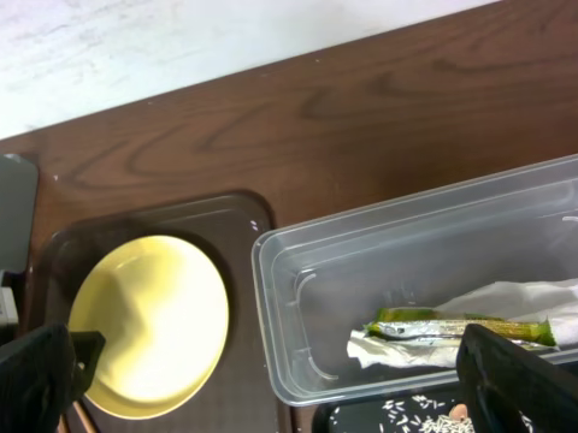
Q1. Along the approach axis only, how far from the fingertips to the green packet seen at (401, 324), in inches? Round it. Leave out the unit.
A1. 7

Q2. side-to-side offset of the green packet seen at (401, 324) from fingertips
In inches, please. Round it. Leave out the unit. Positive means right.
A2. +5

